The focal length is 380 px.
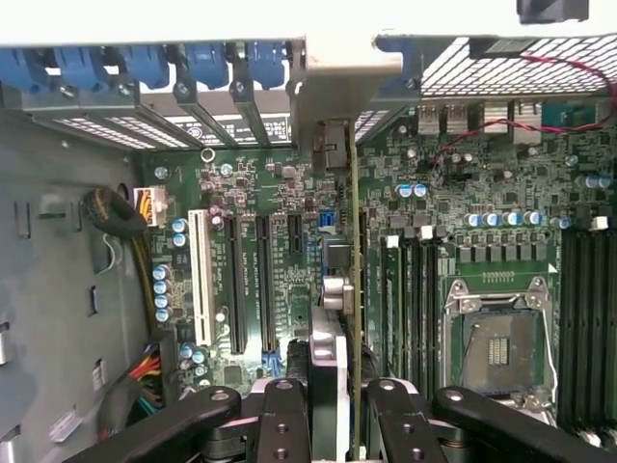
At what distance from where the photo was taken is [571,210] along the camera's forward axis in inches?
9.99

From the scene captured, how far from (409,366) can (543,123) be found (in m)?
0.181

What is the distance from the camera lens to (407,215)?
251 millimetres

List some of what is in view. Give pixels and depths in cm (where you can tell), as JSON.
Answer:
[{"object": "motherboard", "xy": [290, 203], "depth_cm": 24.7}, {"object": "CPU socket", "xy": [501, 347], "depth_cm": 25.9}, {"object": "gpu", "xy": [354, 280]}]

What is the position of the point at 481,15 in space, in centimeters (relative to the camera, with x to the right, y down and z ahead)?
(4.4, -5.6, 9.6)

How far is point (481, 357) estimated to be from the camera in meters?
0.258

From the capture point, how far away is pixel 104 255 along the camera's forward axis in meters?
0.203

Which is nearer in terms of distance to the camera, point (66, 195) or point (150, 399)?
point (66, 195)

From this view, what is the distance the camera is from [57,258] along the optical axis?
164mm

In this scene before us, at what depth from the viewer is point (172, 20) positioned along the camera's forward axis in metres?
0.091

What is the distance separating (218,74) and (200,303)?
15.2cm

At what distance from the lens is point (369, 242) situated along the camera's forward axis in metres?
0.251

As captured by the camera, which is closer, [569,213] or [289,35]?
[289,35]

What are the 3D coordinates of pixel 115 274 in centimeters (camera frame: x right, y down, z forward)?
(-10.9, 2.2, 21.4)

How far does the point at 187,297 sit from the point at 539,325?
23.9 centimetres

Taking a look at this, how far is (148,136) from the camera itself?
0.627 feet

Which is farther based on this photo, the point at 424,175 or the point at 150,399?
the point at 424,175
